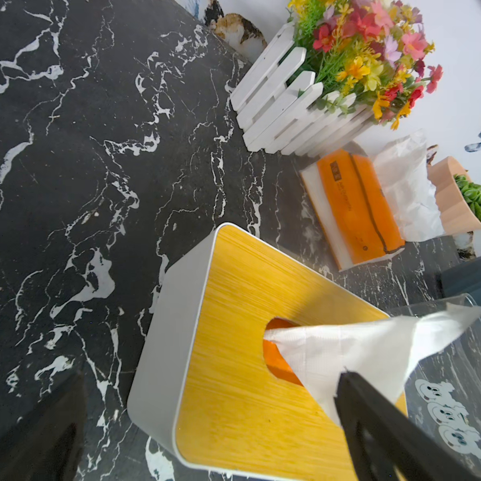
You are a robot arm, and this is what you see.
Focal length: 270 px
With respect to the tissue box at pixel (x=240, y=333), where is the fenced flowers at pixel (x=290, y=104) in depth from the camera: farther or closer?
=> farther
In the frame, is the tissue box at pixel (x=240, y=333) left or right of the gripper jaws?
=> right
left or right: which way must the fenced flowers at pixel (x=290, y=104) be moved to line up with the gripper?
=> left
